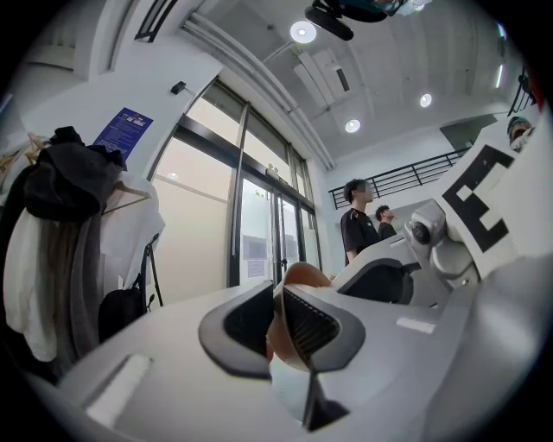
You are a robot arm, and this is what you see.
Give the pixel coordinates of any notices.
column 255, row 251
I need to know which of pixel column 297, row 239 and pixel column 344, row 175 is farther from the camera. Reply in plain English.
Pixel column 344, row 175 sits farther back.
Guess how far pixel column 209, row 180 is from the lens. Reply in plain English.
Roughly 140cm from the viewpoint.
